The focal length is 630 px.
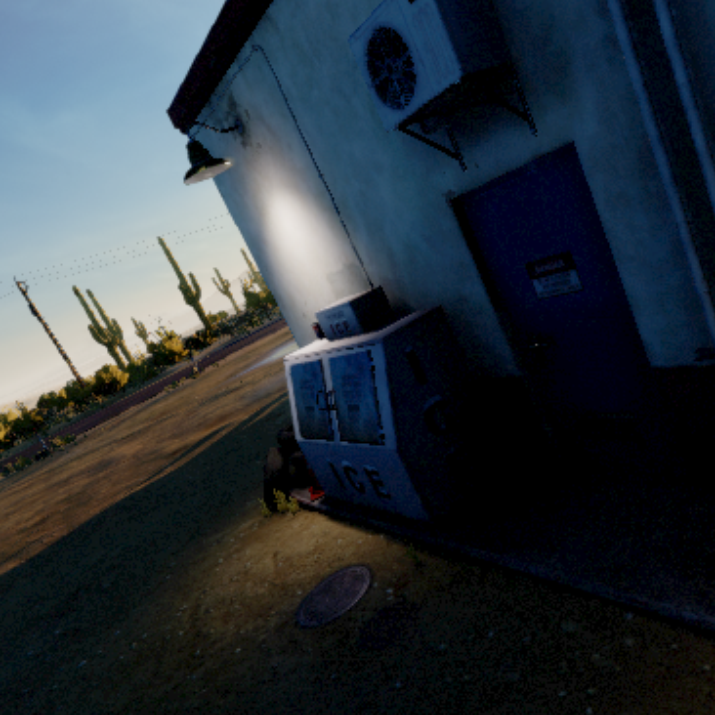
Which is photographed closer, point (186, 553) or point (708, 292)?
point (708, 292)

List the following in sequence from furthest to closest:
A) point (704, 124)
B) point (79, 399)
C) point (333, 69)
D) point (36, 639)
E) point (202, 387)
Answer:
1. point (79, 399)
2. point (202, 387)
3. point (36, 639)
4. point (333, 69)
5. point (704, 124)

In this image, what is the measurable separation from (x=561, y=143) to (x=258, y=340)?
2944 cm

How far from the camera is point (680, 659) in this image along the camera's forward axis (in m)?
2.59

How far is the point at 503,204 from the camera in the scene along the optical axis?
13.3ft

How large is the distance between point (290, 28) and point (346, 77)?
2.20 ft

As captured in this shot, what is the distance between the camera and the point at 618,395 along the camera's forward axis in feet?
12.9

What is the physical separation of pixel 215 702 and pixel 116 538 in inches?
258

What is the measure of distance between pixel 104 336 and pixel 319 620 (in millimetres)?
69849

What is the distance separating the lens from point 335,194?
5.50m

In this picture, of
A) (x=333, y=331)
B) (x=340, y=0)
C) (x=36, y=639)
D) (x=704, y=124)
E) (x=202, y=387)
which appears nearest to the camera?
(x=704, y=124)

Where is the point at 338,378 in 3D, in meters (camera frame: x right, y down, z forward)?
(-0.12, 0.19, 5.33)

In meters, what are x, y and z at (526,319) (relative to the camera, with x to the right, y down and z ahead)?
(1.21, -0.26, 4.34)

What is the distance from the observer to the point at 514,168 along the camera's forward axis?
376 centimetres

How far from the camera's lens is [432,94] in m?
3.46

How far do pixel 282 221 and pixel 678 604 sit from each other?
506 cm

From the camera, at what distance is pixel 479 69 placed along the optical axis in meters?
3.28

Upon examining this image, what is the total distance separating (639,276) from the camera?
3.34 m

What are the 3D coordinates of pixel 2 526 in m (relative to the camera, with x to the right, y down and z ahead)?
(-8.41, 4.17, 16.17)

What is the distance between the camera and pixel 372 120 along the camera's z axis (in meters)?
4.66

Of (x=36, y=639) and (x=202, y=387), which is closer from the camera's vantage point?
(x=36, y=639)

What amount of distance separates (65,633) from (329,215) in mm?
5576
